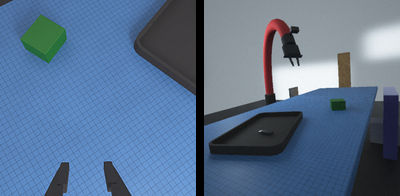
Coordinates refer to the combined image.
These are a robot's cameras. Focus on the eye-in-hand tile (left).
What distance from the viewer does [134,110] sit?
1.283ft

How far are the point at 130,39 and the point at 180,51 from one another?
0.10m

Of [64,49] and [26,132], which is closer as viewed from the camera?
[26,132]

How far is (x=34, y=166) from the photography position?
35.0 cm

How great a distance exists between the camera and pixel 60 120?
0.37 meters

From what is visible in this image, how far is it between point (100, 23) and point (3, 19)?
0.677 ft

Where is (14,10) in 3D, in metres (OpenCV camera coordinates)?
(-0.181, -0.188, 0.426)

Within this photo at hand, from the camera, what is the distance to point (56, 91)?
38.8 cm

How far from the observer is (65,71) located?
400 mm

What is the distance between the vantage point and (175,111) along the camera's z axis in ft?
1.30

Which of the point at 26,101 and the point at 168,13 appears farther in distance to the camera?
the point at 168,13

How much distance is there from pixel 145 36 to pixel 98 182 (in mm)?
302

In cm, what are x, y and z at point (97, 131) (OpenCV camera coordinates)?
(-0.1, 6.3, 37.5)

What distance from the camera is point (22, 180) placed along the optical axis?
0.34 metres

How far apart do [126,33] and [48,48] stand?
0.17 m

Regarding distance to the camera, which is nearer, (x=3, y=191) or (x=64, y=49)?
(x=3, y=191)

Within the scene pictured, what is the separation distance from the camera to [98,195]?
13.68 inches
